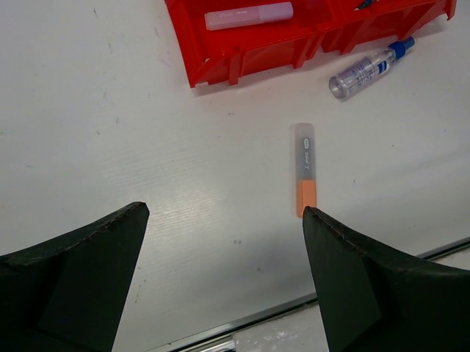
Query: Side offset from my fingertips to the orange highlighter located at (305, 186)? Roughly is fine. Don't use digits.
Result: Right: nine centimetres
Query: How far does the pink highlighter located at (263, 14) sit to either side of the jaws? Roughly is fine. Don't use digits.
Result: Right: four centimetres
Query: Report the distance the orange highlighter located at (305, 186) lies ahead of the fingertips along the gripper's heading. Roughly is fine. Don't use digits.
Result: Thirteen centimetres
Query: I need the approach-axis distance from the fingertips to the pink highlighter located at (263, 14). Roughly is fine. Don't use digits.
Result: Thirty-two centimetres
